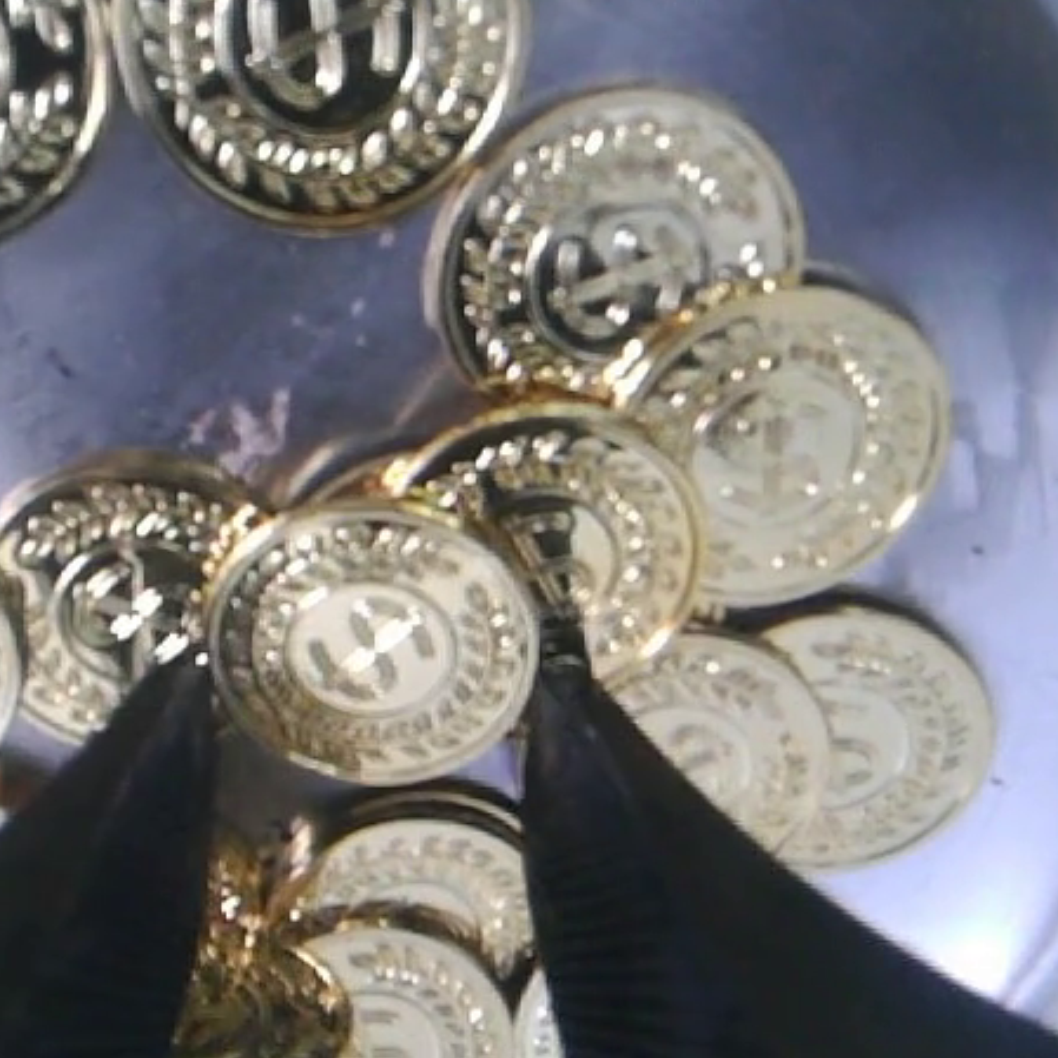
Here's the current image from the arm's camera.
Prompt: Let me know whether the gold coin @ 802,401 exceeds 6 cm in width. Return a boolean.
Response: False

